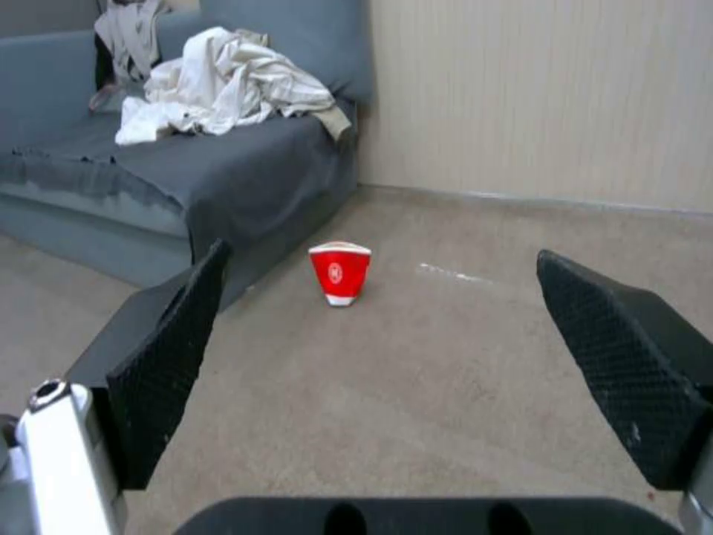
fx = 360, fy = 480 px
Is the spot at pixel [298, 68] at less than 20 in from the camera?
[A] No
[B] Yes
[A]
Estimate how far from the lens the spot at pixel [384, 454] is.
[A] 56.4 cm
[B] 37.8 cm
[A]
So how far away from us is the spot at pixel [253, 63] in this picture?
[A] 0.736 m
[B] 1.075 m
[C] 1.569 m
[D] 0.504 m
[B]
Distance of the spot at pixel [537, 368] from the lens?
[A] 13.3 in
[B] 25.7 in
[B]
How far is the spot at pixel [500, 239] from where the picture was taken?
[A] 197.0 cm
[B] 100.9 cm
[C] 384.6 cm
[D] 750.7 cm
[B]
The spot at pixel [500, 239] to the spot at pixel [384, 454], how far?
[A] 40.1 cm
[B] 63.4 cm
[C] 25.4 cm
[B]
